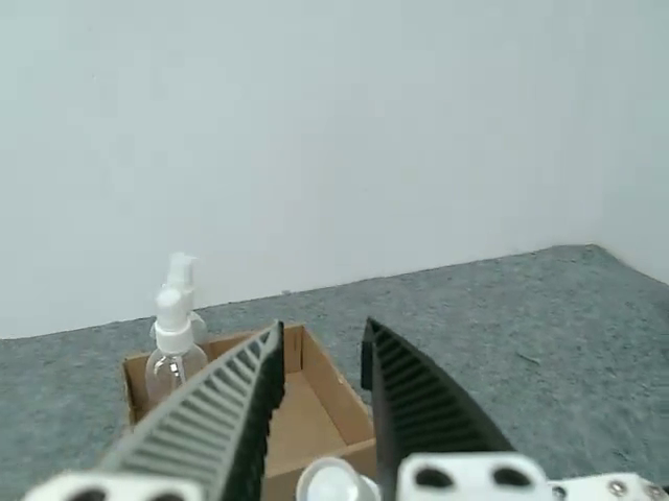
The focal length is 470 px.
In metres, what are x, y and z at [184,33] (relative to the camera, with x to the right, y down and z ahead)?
(-0.136, -0.202, 0.434)

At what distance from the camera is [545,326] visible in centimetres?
54.9

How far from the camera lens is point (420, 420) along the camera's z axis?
93 millimetres

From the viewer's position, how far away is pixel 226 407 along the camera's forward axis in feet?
0.293

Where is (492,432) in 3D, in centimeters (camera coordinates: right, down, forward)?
(2.9, 3.2, 8.6)

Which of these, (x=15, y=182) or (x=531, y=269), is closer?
(x=15, y=182)

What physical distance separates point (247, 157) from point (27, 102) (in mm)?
200

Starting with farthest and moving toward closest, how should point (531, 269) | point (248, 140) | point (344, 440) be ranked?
point (531, 269) > point (248, 140) > point (344, 440)

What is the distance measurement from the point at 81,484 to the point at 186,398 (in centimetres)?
2.5

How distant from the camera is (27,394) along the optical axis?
1.366 feet

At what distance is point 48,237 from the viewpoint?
1.503 feet

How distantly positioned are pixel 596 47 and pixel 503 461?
0.725 metres

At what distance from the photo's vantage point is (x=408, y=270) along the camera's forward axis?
0.667 m

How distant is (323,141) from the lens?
0.536 meters

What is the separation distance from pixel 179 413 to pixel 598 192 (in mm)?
830

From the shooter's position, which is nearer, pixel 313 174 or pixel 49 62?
pixel 49 62

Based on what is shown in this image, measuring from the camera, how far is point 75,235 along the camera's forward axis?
468 millimetres

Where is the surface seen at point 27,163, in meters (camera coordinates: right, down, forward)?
(-0.274, -0.081, 0.424)

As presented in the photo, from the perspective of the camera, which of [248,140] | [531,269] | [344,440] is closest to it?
[344,440]

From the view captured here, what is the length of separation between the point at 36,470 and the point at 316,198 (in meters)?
0.370

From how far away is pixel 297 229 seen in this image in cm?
57.0

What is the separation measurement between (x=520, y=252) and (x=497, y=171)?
156mm

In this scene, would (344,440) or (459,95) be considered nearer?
(344,440)
